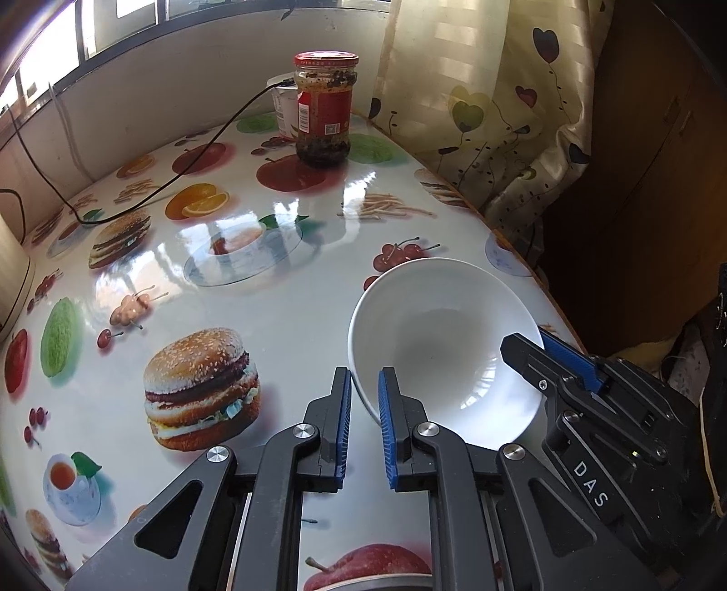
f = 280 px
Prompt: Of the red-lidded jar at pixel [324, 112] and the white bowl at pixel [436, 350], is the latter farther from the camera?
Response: No

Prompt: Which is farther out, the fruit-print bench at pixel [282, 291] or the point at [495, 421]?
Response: fruit-print bench at pixel [282, 291]

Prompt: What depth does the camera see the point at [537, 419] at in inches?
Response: 6.8

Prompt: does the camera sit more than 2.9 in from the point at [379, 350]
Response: Yes

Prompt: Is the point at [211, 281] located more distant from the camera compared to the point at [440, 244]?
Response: No

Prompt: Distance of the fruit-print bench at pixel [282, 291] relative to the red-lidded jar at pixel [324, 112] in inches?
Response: 7.6

